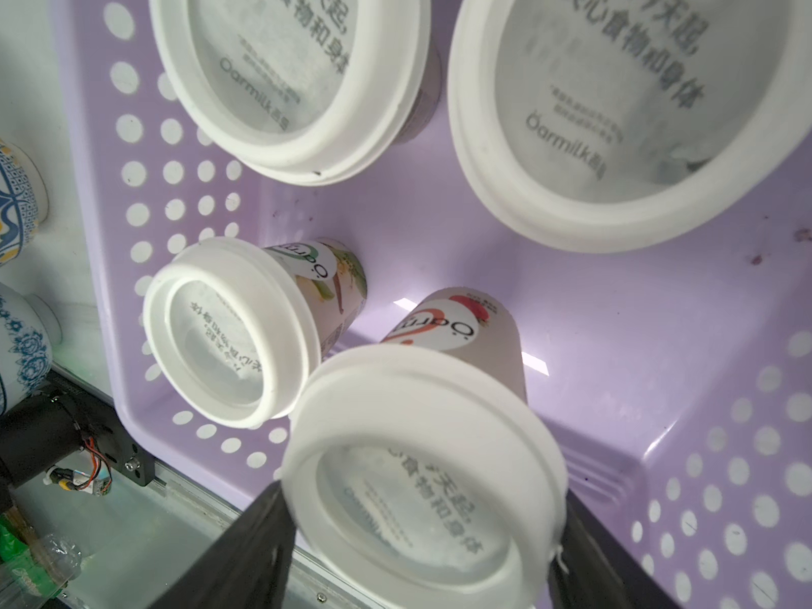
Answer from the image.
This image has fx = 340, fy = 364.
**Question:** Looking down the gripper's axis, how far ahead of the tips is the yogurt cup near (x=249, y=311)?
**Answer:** approx. 36 mm

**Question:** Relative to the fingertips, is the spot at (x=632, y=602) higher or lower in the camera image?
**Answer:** lower

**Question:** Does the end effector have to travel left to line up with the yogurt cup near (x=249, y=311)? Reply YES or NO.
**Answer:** YES

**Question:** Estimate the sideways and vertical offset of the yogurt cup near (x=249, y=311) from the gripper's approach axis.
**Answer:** left by 56 mm, up by 36 mm

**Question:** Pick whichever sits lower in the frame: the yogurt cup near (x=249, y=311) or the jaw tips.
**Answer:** the jaw tips

